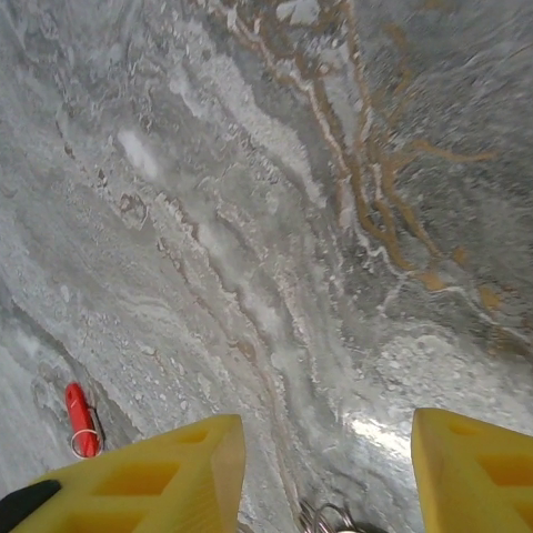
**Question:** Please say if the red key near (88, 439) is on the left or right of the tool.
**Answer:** left

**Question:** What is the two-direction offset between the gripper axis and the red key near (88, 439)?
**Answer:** left: 13.5 cm, down: 12.3 cm

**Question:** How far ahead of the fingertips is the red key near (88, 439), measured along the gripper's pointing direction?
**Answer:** 11.3 cm

